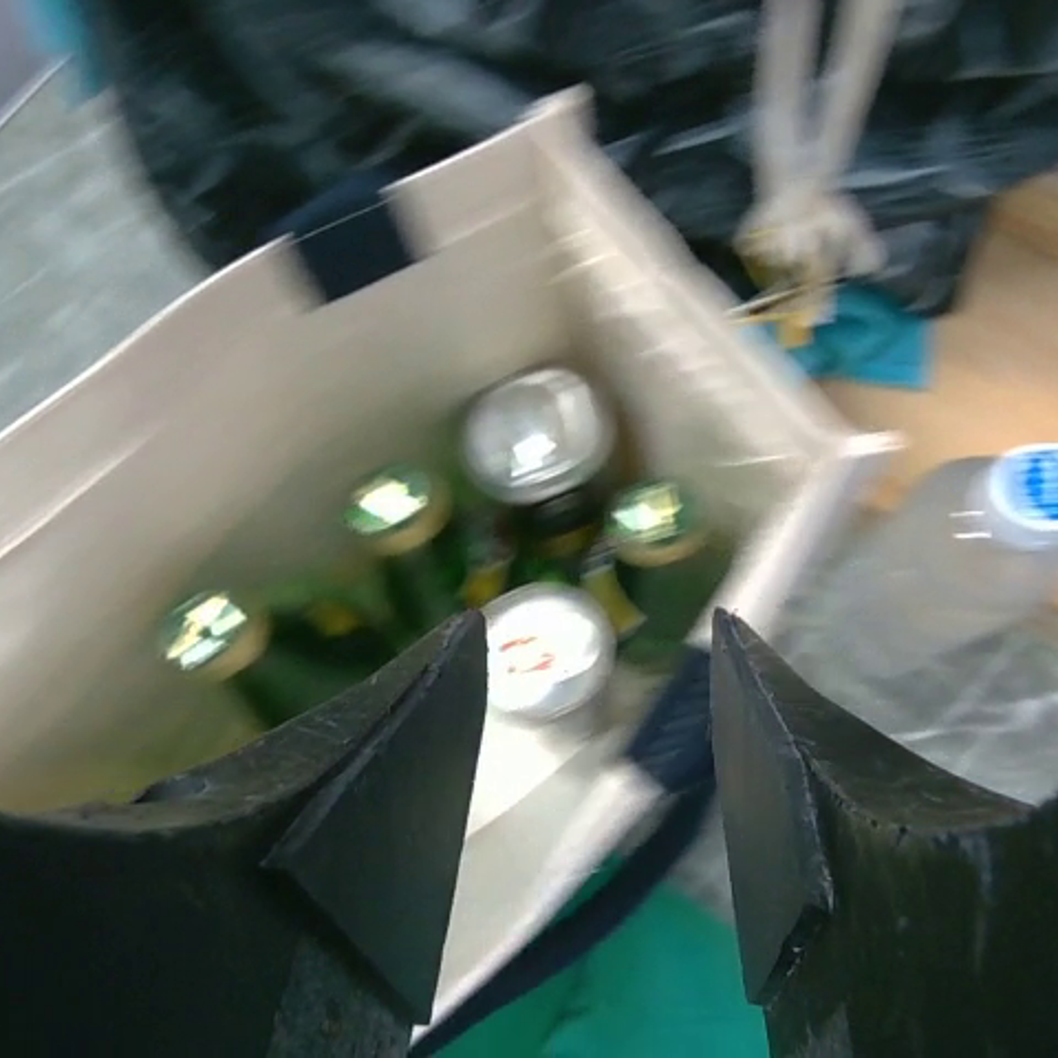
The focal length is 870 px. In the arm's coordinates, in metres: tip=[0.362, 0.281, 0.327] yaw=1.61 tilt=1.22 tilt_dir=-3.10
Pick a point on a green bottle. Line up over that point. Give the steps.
Green bottle: pixel (219, 638)
Going straight down, the gripper lands at: (635, 765)
Gap right in the picture ≈ -0.130 m
Gap up in the picture ≈ 0.026 m
Picture right, in the arm's axes = (cos(yaw), sin(yaw)) = (cos(1.61), sin(1.61)) = (-0.039, 0.999)
Picture up, in the arm's axes = (-sin(yaw), cos(yaw)) = (-0.999, -0.039)
Move = gap right × picture right + gap up × picture up = -0.130 × (-0.039, 0.999) + 0.026 × (-0.999, -0.039) = (-0.021, -0.131) m
New position = tip + move = (0.362, 0.281) + (-0.021, -0.131) = (0.341, 0.150) m
Distance to move = √((-0.021)² + (-0.131)²) = 0.133 m
Lined up before the move (within 0.02 m)? 0.133 ≥ 0.02, so no
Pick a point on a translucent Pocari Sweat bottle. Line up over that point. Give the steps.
Translucent Pocari Sweat bottle: pixel (977, 549)
Going straight down, the gripper lands at: (635, 765)
Gap right in the picture ≈ 0.122 m
Gap up in the picture ≈ 0.059 m
Picture right, in the arm's axes = (cos(yaw), sin(yaw)) = (cos(1.61), sin(1.61)) = (-0.039, 0.999)
Picture up, in the arm's axes = (-sin(yaw), cos(yaw)) = (-0.999, -0.039)
Move = gap right × picture right + gap up × picture up = 0.122 × (-0.039, 0.999) + 0.059 × (-0.999, -0.039) = (-0.064, 0.120) m
New position = tip + move = (0.362, 0.281) + (-0.064, 0.120) = (0.298, 0.401) m
Distance to move = √((-0.064)² + 0.120²) = 0.136 m
Lined up before the move (within 0.02 m)? 0.136 ≥ 0.02, so no
